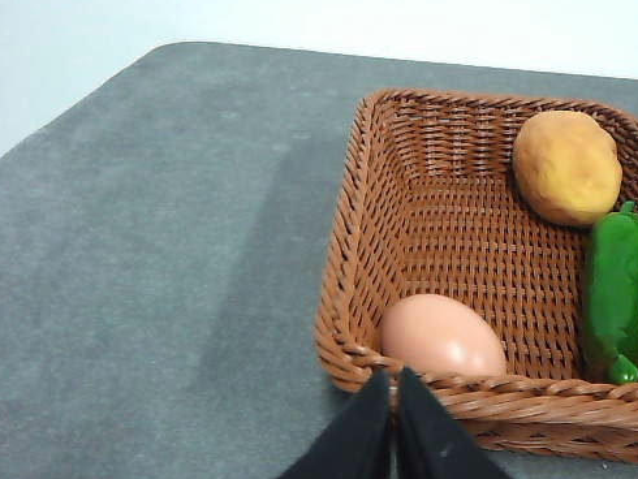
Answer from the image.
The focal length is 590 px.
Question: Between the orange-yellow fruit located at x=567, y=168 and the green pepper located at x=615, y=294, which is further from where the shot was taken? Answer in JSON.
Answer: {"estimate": "orange-yellow fruit"}

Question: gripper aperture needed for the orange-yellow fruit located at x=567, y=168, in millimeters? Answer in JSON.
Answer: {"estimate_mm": 67}

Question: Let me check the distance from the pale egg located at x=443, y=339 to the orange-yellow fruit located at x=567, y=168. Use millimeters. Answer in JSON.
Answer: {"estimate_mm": 166}

